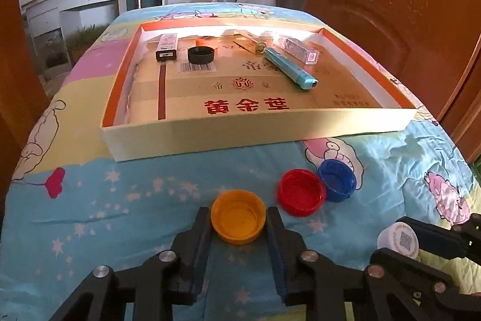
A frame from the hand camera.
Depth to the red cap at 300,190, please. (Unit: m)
0.14 m, roughly.
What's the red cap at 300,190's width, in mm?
Close to 31 mm.
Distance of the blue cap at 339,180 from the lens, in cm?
I'd estimate 15 cm.
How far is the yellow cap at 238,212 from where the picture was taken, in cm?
Roughly 12 cm from the viewpoint.
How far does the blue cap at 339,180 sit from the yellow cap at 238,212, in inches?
Close to 3 in.
